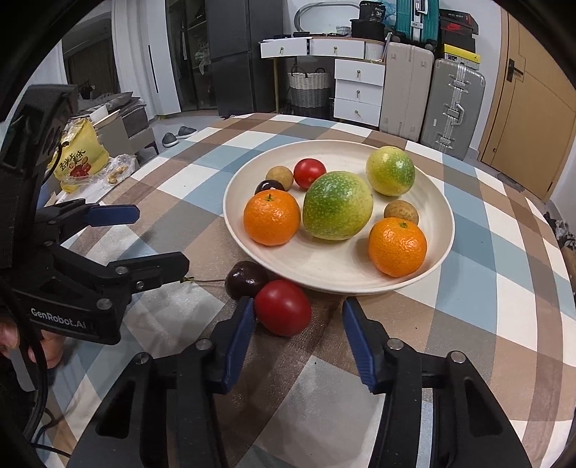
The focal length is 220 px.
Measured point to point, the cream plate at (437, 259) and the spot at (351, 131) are 294 millimetres apart.
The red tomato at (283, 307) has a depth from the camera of 106 millimetres.
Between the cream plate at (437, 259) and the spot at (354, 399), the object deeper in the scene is the cream plate at (437, 259).
